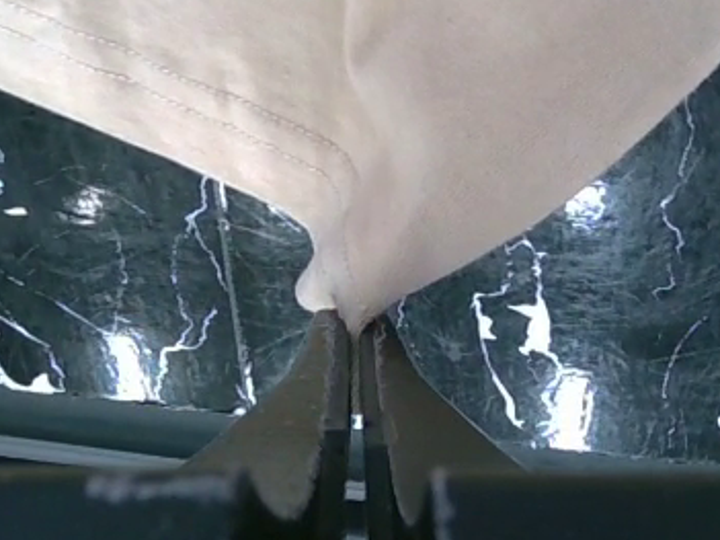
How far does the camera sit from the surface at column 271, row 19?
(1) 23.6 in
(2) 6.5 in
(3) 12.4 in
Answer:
(2)
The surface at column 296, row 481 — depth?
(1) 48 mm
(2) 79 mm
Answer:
(2)
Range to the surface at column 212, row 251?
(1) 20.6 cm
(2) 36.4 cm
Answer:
(1)
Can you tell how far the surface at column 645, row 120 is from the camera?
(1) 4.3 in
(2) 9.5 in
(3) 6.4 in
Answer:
(3)
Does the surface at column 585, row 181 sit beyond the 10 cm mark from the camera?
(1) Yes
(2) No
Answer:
(1)
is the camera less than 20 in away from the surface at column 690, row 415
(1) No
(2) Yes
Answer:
(2)
